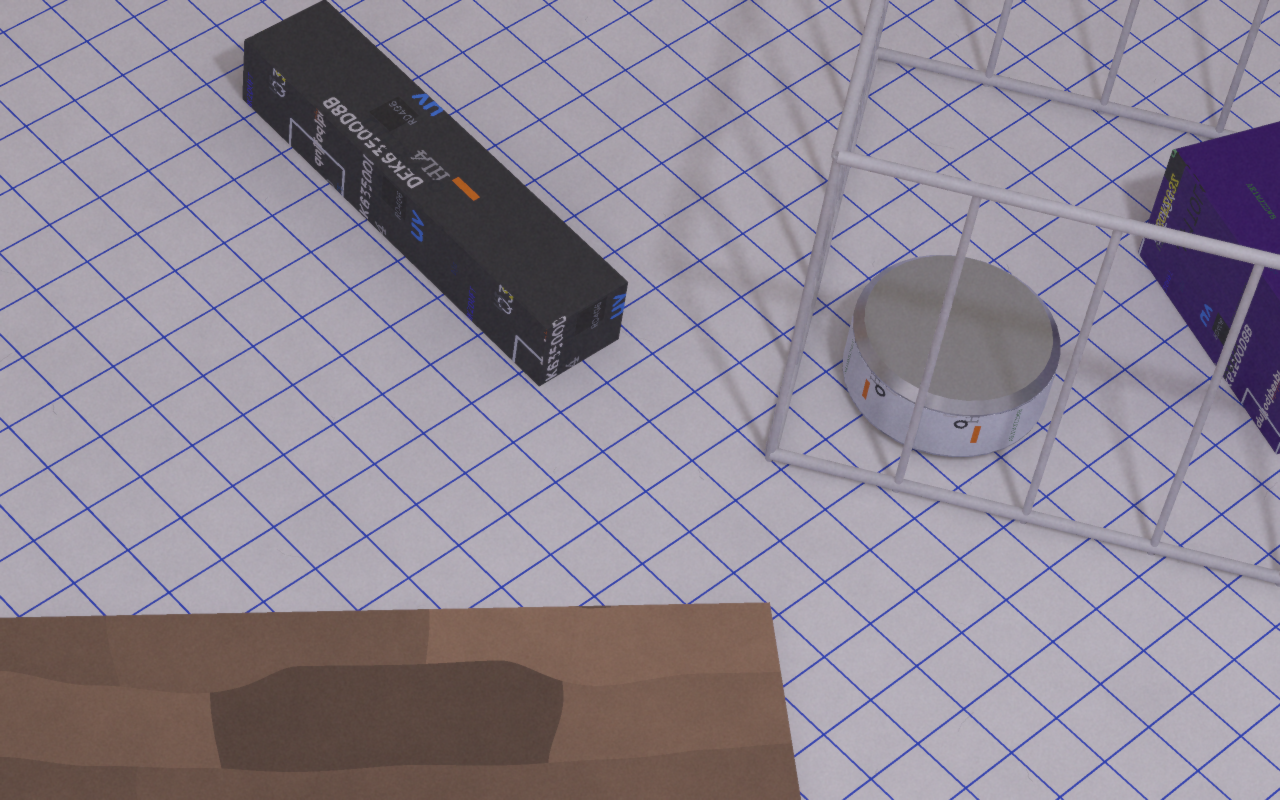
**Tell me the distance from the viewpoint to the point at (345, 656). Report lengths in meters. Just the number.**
1.29

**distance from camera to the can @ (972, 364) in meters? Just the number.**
1.37

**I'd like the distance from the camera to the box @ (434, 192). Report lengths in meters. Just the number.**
1.39

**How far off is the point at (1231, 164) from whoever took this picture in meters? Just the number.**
1.42

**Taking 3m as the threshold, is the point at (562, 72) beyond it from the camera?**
No

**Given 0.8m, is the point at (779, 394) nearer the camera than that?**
No

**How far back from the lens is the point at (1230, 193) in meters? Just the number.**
1.41

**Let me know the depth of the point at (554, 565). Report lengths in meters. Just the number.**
1.33

